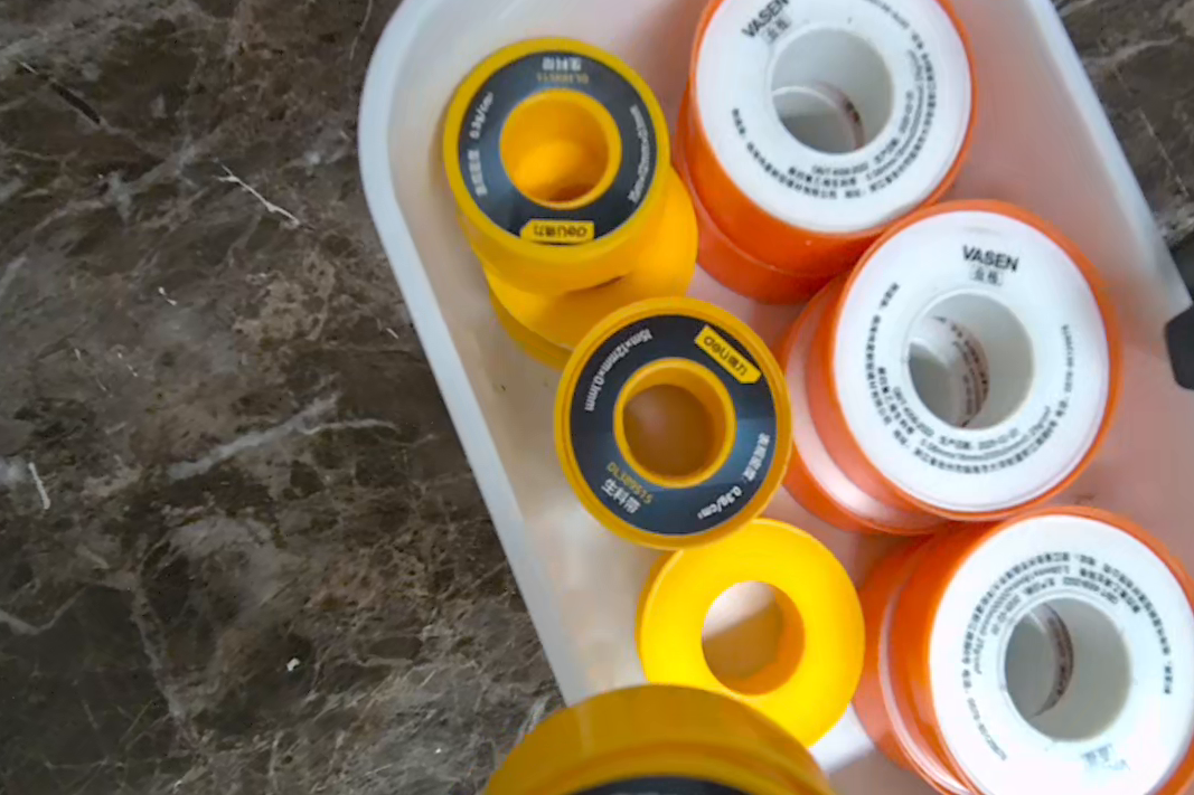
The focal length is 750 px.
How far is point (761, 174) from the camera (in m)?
0.182
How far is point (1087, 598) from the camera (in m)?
0.179
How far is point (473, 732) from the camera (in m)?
0.206
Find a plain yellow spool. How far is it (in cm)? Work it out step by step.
Position in the image: (806, 682)
Endpoints: (652, 574), (862, 661)
Apparent size = √((862 - 652)² + (661 - 574)²) = 227 px
Real size ≈ 5.8 cm
Distance from the camera = focal length × real size / apparent size = 750 × 5.8 / 227 = 19.2 cm
